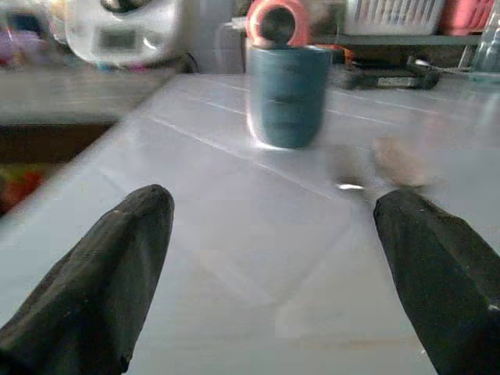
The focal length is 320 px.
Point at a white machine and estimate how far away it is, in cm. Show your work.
Position in the image: (127, 33)
Opposite edges: (66, 32), (185, 32)
Apparent size = 185 - 66 = 119 px
Real size ≈ 30.4 cm
Depth = focal length × real size / apparent size = 320 × 30.4 / 119 = 81.7 cm
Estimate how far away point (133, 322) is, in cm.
7.1
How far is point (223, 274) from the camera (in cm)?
15.9
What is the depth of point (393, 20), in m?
0.744
